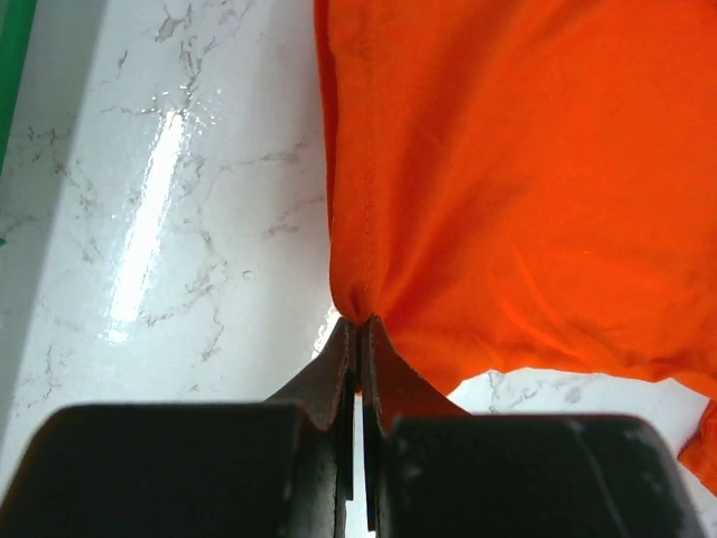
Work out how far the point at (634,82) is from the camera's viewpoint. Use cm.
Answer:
22.9 cm
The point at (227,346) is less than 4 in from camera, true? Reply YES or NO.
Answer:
NO
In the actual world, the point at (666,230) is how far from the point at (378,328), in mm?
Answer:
232 mm
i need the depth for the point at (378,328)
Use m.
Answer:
0.127 m
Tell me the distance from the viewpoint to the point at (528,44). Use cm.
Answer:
20.8 cm
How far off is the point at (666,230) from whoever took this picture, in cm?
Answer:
26.6 cm
